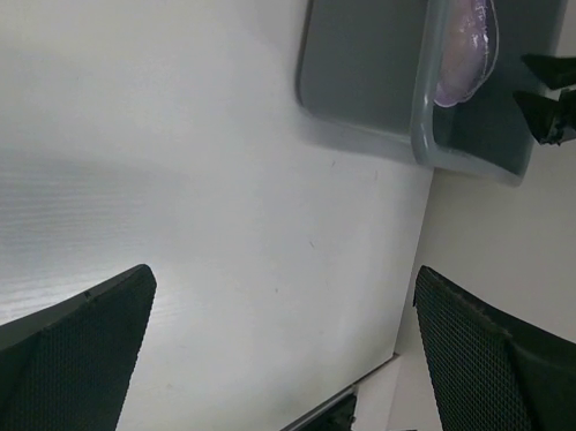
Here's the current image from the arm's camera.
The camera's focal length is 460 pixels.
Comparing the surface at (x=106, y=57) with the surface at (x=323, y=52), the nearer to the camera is the surface at (x=106, y=57).
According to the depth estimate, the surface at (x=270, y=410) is 53.5 cm from the camera.
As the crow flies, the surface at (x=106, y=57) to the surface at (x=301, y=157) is 23.2 cm.
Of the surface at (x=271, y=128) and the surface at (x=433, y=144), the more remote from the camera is the surface at (x=271, y=128).
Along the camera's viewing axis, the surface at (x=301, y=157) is 47.3 cm out.
